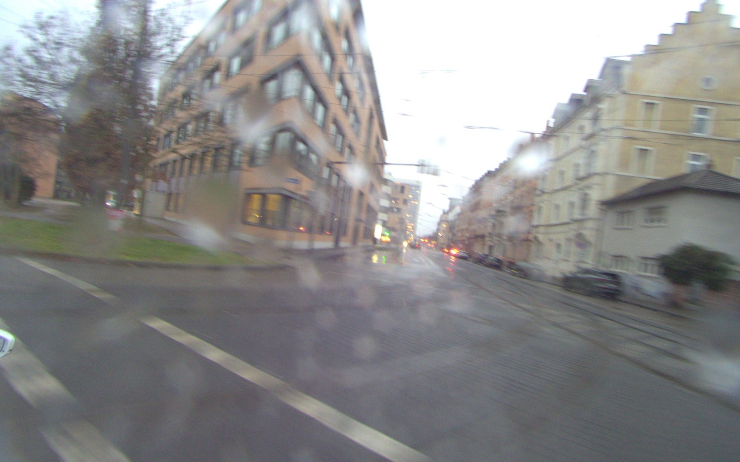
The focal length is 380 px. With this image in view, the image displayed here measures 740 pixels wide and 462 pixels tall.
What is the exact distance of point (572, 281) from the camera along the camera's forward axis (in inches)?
973

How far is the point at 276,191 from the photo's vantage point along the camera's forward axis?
2105cm

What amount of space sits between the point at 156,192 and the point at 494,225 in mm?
53591

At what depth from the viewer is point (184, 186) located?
37389mm

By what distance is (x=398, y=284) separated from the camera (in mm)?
13667

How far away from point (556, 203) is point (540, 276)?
11.5m

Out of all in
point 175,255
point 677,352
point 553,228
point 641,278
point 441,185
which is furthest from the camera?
point 441,185

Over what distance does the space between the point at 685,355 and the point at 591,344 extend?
2.27 m

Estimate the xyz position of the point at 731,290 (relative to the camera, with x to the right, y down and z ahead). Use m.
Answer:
(16.48, 2.15, 17.43)

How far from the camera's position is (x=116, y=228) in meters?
16.3

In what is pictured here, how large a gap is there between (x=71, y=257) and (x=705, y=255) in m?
25.6

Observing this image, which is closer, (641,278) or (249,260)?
(249,260)

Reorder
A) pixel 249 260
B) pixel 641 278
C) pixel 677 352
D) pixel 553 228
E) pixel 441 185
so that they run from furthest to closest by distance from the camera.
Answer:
pixel 441 185 → pixel 553 228 → pixel 641 278 → pixel 249 260 → pixel 677 352

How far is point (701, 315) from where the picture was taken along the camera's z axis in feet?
61.5

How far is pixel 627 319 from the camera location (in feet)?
43.7

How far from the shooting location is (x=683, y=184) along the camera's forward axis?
71.0 feet

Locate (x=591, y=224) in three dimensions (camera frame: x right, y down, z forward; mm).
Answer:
(17979, -1307, 31042)

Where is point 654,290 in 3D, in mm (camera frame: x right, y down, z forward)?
(16903, 2854, 22748)

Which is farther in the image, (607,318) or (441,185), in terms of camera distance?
(441,185)

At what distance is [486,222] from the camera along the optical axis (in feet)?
248

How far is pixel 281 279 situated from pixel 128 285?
468 cm

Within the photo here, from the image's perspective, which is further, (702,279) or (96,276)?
(702,279)

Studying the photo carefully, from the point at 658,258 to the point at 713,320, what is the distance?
5907 mm
